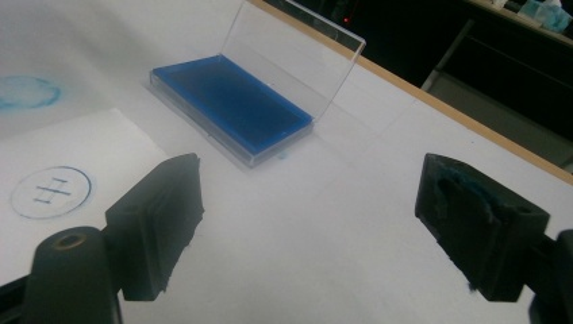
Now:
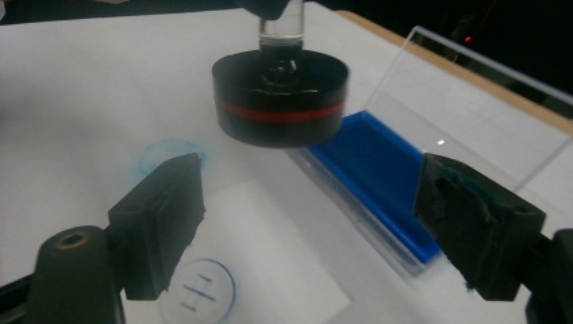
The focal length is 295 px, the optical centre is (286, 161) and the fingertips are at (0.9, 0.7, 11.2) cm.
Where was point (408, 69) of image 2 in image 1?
[254, 19]
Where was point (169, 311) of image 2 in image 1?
[21, 205]
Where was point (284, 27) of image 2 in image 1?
out of view
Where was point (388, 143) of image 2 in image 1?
[239, 79]
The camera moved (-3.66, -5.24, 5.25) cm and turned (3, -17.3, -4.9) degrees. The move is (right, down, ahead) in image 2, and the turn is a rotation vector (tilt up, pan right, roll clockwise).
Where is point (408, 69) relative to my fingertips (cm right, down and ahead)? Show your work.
Same point in image 1: (254, 19)
Lens distortion: small
Corrected for the turn = (254, 19) rotated by (-3, 17.3, 4.9) degrees = (355, 37)
Parallax in x = 355 − 408 = -53 px
Pixels from centre = 355 − 286 = 69 px
Depth = (focal length × move right − pixels from centre × move ahead) / parallax = (295 × (-3.66) − 69 × 5.25) / (-53) = (-1079.7 − 362.25) / (-53) = -1441.95 / (-53) = 27.2 cm
Right of the camera ≈ 11.4 cm
Down from the camera ≈ -8.6 cm
Offset = (right, down, depth) − fingertips = (11.4, -8.6, 27.2) − (0.9, 0.7, 11.2) = (10.5, -9.3, 16.0) cm
Between the fingers? no
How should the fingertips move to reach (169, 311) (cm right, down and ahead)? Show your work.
Same point in image 1: (21, 205)
Lens distortion: small
Corrected for the turn = (21, 205) rotated by (-3, 17.3, 4.9) degrees = (147, 196)
Parallax in y = 196 − 311 = -115 px
Pixels from centre = 196 − 161 = 35 px
Depth = (focal length × move down − pixels from centre × move ahead) / parallax = (295 × (-5.24) − 35 × 5.25) / (-115) = (-1545.8 − 183.75) / (-115) = -1729.55 / (-115) = 15.0 cm
Right of the camera = (x − centre x) × depth / focal length = (169 − 286) × 15.0 / 295 = -5.9 cm
Down from the camera = (y − centre y) × depth / focal length = (311 − 161) × 15.0 / 295 = 7.6 cm
Offset = (right, down, depth) − fingertips = (-5.9, 7.6, 15.0) − (0.9, 0.7, 11.2) = (-6.8, 6.9, 3.8) cm
Between the fingers? no
